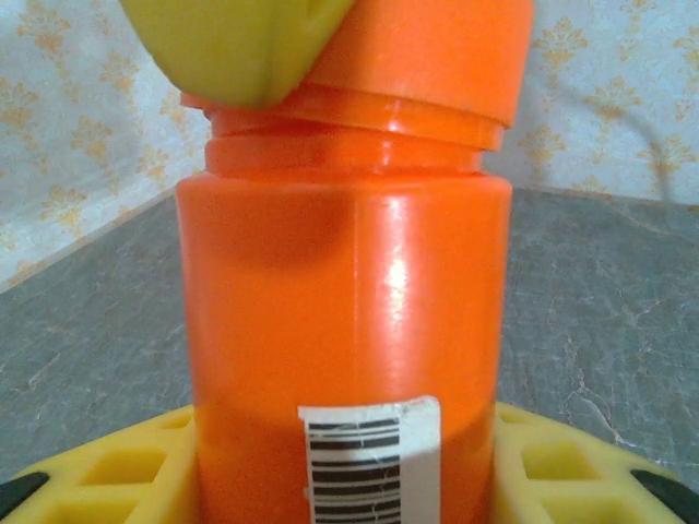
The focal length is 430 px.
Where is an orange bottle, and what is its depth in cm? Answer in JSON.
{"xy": [343, 221], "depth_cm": 4.7}
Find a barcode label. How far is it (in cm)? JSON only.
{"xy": [372, 455], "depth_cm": 5.4}
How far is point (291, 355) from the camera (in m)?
0.052
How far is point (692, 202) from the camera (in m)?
0.527
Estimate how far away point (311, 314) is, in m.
0.050
